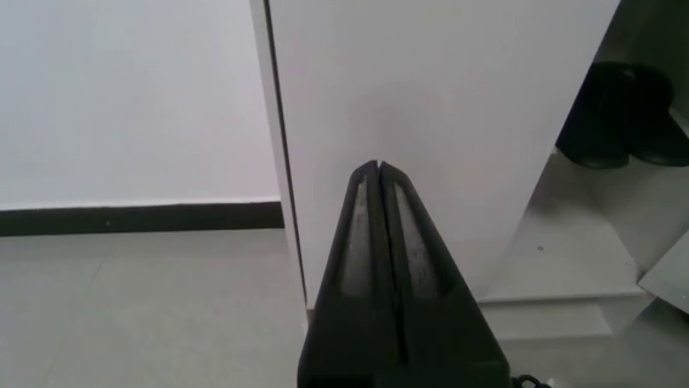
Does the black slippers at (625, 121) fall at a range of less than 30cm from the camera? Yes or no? No.
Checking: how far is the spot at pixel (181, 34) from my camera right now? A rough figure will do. Roughly 54cm.
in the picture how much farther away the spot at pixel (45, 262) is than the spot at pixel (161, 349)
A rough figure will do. Roughly 11cm.
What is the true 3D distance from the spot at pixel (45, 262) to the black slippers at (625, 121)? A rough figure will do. Roughly 96cm.
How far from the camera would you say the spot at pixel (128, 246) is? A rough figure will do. Roughly 77cm.
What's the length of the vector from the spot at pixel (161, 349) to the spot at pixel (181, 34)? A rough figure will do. Roughly 48cm.
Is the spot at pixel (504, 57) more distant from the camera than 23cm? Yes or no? Yes.
